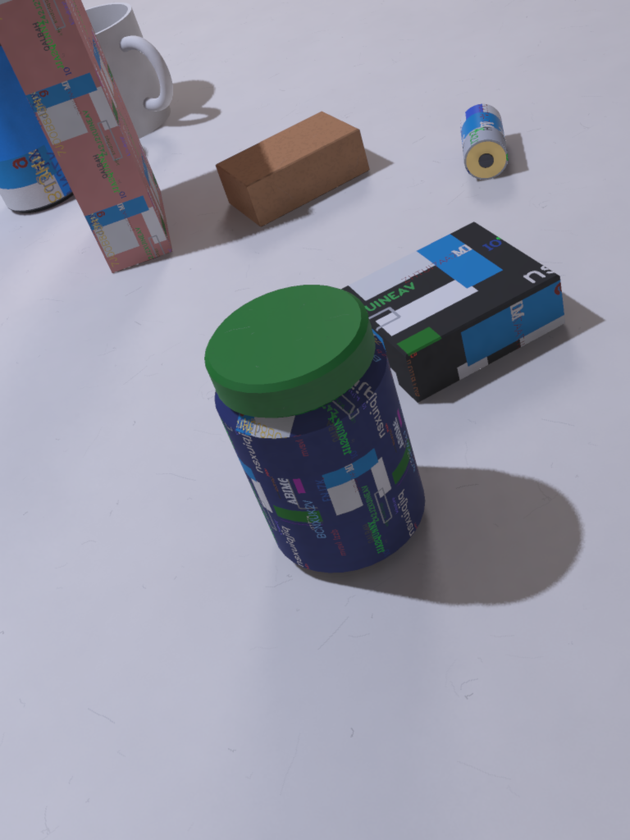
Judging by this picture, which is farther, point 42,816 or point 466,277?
point 466,277

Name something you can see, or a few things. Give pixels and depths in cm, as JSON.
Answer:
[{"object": "battery", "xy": [483, 142], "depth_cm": 53.8}, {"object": "jar", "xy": [317, 426], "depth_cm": 30.4}]

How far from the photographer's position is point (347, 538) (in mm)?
339

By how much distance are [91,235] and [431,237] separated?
25.5cm

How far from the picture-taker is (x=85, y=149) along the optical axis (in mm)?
540

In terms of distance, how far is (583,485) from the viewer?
0.36m

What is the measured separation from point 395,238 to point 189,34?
0.51 m

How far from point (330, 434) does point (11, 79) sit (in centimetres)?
46.2

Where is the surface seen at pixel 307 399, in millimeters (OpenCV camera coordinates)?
(-3, -7, 299)

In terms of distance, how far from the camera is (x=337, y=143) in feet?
1.91

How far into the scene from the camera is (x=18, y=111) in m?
0.65

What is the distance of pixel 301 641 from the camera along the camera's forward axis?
1.117 ft

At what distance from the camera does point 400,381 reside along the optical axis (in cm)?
42.8

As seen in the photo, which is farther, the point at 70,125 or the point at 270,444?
the point at 70,125

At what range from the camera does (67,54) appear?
1.662ft

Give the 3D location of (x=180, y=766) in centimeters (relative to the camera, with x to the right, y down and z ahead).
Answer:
(-4.6, 11.9, 31.5)

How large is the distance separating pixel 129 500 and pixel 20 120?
0.36 m

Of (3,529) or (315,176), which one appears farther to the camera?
(315,176)
